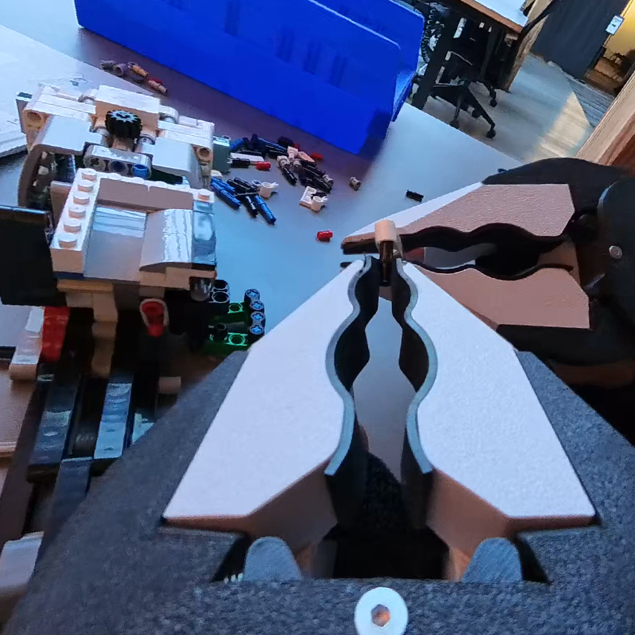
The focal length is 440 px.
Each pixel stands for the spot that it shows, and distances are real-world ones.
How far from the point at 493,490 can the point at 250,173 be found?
312 millimetres

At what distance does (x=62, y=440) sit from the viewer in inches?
5.92

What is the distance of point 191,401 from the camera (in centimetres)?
9.0

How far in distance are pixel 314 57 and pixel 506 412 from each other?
372 mm

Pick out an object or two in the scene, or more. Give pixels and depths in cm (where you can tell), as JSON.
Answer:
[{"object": "blue bin", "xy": [228, 19], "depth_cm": 37.0}, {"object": "small black pin", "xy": [383, 272]}, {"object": "thin white beam", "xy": [386, 230], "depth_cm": 14.9}]

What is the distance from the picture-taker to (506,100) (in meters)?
4.20

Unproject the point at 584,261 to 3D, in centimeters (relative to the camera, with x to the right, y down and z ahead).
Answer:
(12.2, -2.5, 17.9)

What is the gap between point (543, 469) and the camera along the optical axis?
0.07 meters

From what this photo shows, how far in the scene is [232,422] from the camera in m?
0.08

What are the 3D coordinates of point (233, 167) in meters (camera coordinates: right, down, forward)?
(-0.057, -0.110, 0.335)

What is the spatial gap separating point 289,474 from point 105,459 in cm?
9.9

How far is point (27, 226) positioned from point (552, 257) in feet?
0.65

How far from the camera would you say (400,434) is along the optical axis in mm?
210

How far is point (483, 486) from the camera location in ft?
0.21

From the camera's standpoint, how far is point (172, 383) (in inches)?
7.44
